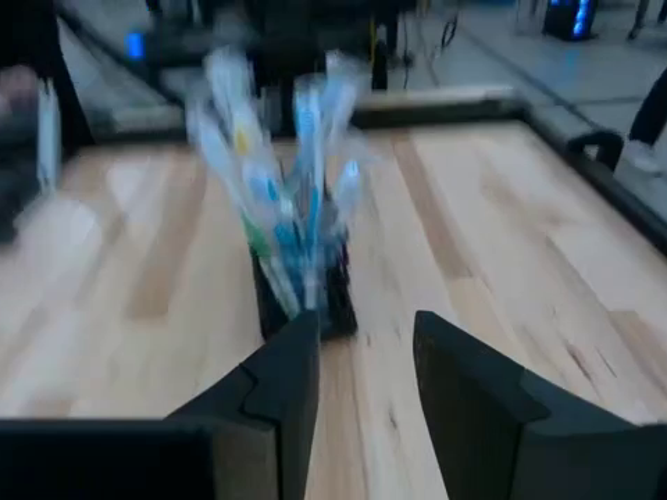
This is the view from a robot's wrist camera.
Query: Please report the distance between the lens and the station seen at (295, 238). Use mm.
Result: Approximately 328 mm.
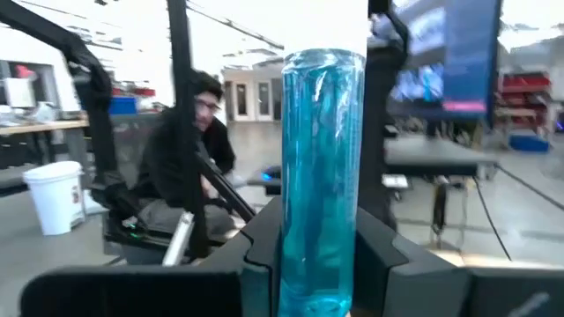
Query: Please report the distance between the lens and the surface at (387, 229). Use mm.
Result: Approximately 77 mm.
